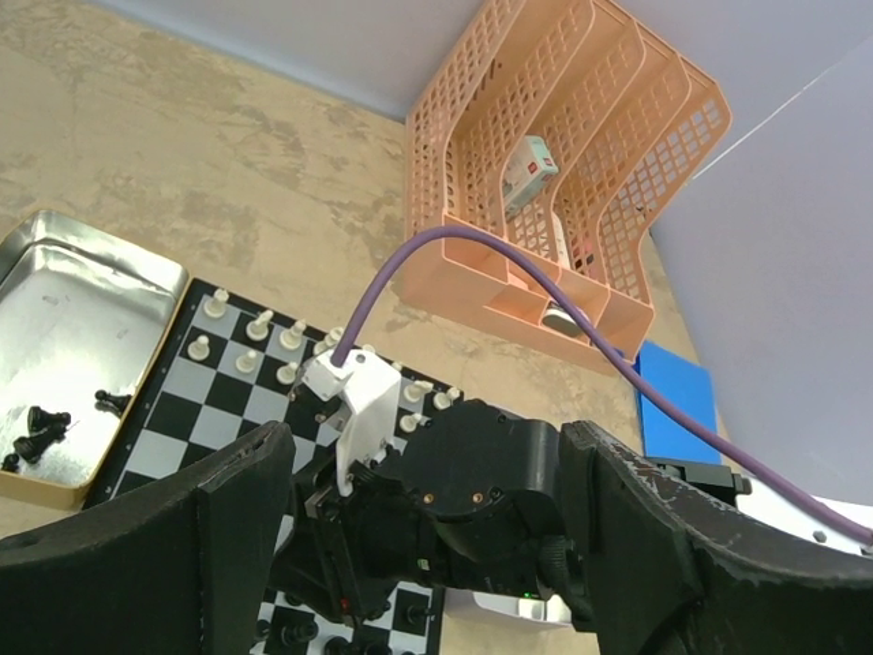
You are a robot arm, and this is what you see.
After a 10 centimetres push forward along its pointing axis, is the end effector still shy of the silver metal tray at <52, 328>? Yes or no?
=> Yes.
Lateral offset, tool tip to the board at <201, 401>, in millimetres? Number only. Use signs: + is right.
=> -198
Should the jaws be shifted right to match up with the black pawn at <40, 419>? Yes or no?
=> No.
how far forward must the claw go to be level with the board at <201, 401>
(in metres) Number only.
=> 0.19
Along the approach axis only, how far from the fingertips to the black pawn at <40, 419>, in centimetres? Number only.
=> 14
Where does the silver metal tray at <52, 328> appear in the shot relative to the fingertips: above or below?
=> Above.
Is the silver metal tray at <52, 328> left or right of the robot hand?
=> left
